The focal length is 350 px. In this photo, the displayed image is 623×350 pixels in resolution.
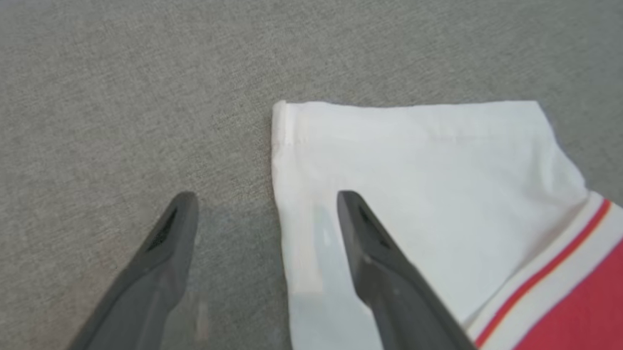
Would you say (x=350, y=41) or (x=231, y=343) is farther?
(x=350, y=41)

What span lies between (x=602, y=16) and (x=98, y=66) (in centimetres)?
28.7

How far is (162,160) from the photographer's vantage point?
5.44 inches

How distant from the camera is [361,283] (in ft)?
0.28

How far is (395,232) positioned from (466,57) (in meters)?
0.10

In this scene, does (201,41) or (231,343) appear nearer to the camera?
(231,343)

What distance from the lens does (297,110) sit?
153 millimetres

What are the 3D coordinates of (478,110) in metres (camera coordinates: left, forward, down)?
(-0.078, 0.170, -0.030)

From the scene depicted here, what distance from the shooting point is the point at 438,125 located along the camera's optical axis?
16.4cm

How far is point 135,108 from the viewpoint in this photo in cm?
14.3

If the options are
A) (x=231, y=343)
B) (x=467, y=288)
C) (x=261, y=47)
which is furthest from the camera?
(x=261, y=47)

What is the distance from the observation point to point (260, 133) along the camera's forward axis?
150 mm

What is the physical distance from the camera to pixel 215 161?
143mm

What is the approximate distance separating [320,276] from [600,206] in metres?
0.12

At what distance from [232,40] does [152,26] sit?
0.127ft

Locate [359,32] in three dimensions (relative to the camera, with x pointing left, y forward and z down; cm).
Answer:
(-2.4, 17.9, -7.2)

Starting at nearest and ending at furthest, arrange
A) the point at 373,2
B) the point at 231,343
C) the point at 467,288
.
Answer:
the point at 231,343
the point at 467,288
the point at 373,2

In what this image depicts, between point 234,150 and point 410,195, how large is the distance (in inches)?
3.00

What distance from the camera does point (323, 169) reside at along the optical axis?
146mm

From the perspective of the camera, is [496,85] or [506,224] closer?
[506,224]

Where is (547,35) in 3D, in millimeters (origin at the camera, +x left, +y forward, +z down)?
(-133, 206, -79)

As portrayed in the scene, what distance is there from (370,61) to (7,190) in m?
0.17

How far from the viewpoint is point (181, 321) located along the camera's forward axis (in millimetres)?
122
